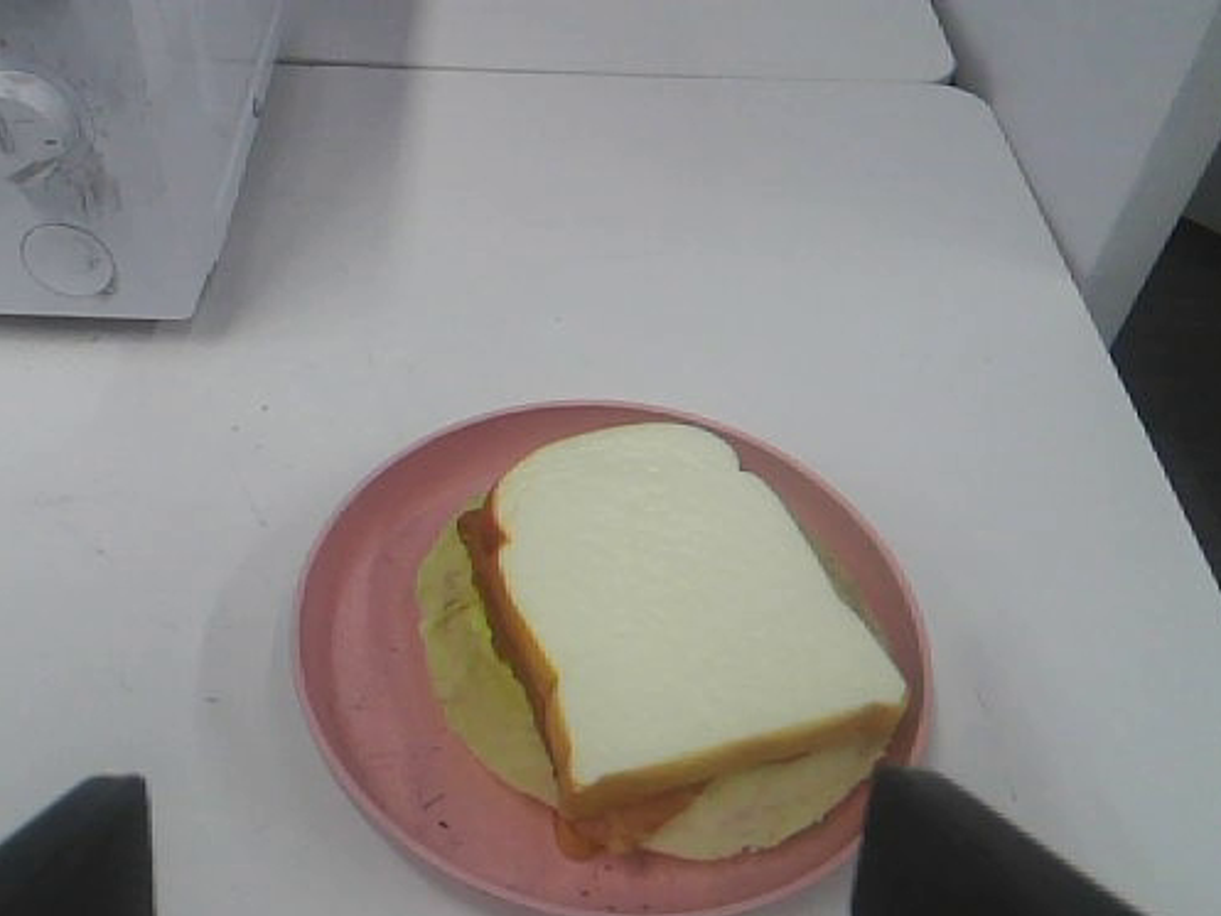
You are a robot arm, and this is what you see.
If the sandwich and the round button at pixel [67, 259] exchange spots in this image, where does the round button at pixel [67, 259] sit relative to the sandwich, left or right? right
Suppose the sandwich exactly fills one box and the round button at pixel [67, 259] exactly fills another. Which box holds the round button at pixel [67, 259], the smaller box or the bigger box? the smaller box
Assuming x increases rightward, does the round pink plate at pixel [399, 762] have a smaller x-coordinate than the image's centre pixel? yes
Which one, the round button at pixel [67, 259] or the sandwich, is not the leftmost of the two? the sandwich
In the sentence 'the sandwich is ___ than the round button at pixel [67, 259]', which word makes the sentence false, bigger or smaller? smaller
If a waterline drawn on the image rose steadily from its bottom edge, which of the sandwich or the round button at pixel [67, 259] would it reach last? the round button
